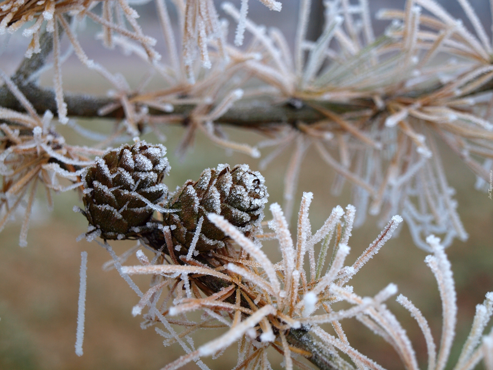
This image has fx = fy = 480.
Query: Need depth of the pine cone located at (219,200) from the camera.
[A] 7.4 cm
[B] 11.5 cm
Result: B
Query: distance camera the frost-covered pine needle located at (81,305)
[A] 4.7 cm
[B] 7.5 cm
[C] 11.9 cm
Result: C
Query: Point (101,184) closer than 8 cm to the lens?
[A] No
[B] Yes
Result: A
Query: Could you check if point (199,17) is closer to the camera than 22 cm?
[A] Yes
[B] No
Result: A
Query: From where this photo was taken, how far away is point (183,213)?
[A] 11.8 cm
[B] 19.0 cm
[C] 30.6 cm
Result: A
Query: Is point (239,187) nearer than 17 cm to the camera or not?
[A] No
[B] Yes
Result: B
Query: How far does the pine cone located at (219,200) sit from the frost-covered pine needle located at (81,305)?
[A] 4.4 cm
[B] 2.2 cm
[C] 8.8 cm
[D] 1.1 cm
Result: A
